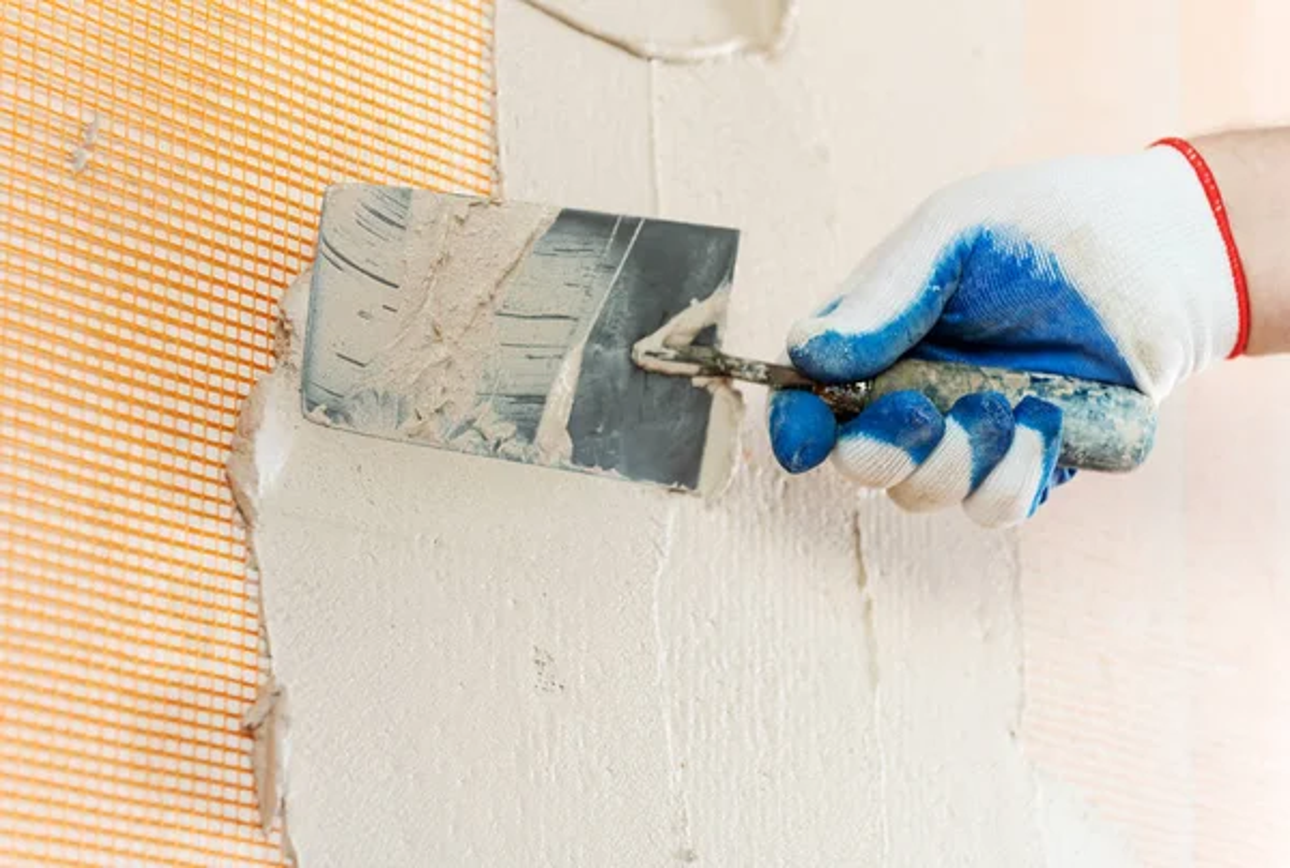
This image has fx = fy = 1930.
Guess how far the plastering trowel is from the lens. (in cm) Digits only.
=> 62.4
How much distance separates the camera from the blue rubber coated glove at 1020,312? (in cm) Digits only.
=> 65.6
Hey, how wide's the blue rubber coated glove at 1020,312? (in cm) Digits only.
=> 10.5
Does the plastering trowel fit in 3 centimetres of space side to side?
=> no
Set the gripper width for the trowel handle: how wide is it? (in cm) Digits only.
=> 2.8
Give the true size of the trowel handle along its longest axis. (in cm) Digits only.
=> 10.9
